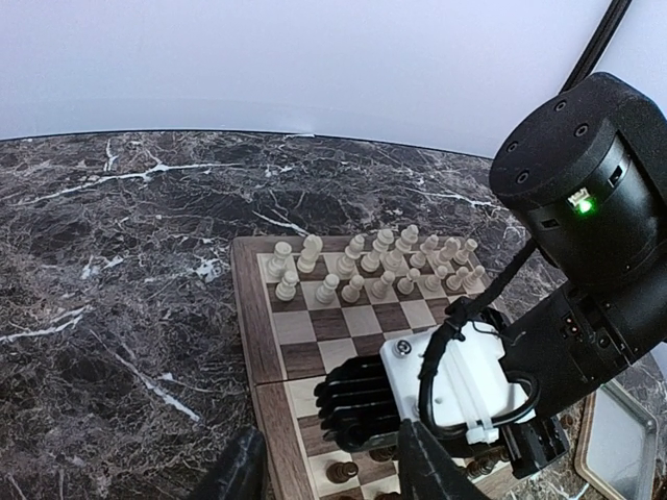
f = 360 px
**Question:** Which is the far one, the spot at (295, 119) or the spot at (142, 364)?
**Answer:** The spot at (295, 119)

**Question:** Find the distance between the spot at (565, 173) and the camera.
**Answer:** 9.0 cm

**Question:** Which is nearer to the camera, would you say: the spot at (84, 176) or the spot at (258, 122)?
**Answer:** The spot at (84, 176)

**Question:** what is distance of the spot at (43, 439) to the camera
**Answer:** 17.7 cm

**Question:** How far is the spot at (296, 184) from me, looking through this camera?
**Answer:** 44.6 cm

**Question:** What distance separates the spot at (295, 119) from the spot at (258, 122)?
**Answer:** 5.9 cm

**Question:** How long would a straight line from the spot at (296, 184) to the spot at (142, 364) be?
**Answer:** 28.5 cm

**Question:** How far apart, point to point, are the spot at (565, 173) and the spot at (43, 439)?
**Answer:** 33.1 cm

